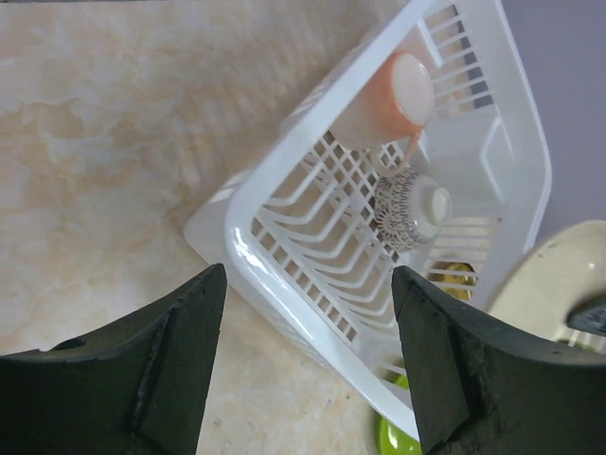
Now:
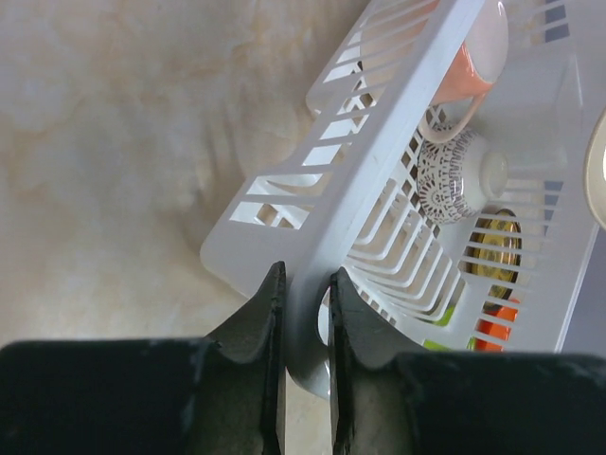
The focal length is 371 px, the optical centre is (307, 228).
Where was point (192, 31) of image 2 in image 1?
[120, 217]
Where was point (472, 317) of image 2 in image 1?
hidden
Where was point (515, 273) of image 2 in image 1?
hidden
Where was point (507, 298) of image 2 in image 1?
hidden
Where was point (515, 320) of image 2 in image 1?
hidden
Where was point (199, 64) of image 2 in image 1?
[130, 240]
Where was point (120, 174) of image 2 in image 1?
hidden
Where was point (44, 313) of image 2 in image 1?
out of view
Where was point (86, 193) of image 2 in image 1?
hidden
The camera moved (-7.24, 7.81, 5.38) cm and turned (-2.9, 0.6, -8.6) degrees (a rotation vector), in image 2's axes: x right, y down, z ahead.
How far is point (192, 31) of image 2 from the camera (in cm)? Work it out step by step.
In image 1: (120, 217)
Lens distortion: small
With the camera's turn undone = (120, 217) rotated by (2.9, -0.6, 8.6) degrees = (119, 170)
Disparity in y = 170 − 31 = 139 px
Pixels from centre = 170 − 228 = -58 px
Depth = (focal length × move down − pixels from centre × move ahead) ÷ disparity = (371 × 7.81 − (-58) × 5.38) ÷ 139 = (2897.51 − (-312.04)) ÷ 139 = 3209.55 ÷ 139 = 23.1 cm
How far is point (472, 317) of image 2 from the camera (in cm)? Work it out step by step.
In image 1: hidden, so can't triangulate
Depth by eye ≈ 37.3 cm
